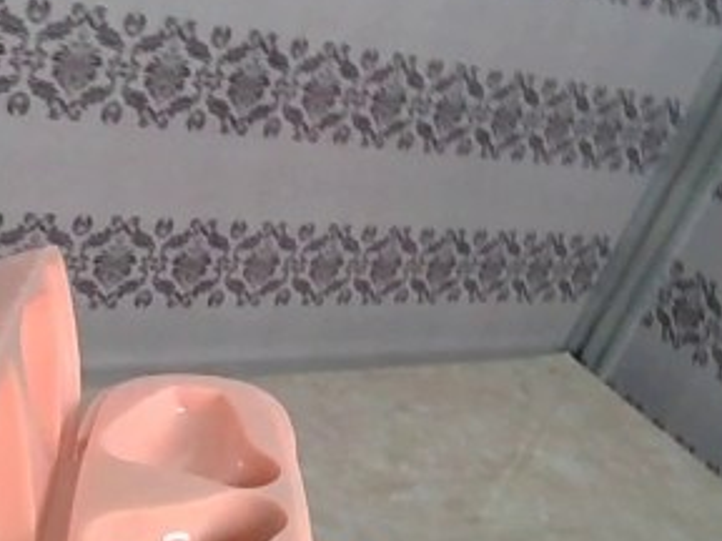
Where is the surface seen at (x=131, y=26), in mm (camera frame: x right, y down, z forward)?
(-132, -142, 556)

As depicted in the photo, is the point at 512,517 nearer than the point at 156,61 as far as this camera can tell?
No

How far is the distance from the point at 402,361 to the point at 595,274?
222mm

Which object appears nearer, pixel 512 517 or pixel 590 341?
pixel 512 517

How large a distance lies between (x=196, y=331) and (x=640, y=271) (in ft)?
1.454

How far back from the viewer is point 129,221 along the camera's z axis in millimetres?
626

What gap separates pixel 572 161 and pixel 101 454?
0.801m

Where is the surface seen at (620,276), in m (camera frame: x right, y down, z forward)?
(0.233, 0.005, 0.966)

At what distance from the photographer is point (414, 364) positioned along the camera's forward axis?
0.854m

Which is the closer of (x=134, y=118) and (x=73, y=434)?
(x=73, y=434)

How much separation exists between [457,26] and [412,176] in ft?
0.379

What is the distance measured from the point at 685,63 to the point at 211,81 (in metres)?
0.446

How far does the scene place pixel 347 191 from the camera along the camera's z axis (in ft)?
2.385

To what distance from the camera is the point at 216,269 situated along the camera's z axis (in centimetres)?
69.2

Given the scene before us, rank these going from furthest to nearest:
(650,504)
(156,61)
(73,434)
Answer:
(650,504), (156,61), (73,434)

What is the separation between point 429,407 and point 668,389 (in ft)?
0.936

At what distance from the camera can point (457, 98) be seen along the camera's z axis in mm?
741

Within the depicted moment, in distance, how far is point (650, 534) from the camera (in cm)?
72.7

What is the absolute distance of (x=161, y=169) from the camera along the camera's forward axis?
0.620m

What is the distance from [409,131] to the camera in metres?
0.730

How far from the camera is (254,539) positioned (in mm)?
84

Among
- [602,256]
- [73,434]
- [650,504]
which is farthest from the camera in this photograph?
[602,256]

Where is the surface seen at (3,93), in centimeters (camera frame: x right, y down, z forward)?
(-20.0, -10.0, 52.9)
